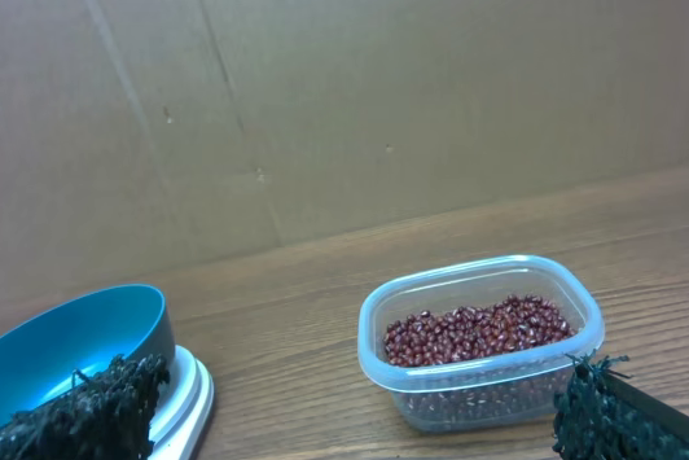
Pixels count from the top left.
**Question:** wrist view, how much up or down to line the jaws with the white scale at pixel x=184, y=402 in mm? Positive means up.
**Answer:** -191

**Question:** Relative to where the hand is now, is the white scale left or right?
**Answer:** left

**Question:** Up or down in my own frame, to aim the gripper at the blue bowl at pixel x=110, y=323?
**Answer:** down

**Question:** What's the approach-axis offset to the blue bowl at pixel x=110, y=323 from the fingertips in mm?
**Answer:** 252

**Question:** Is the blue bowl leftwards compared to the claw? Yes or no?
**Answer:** Yes.

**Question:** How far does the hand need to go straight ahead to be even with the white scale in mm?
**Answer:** 172

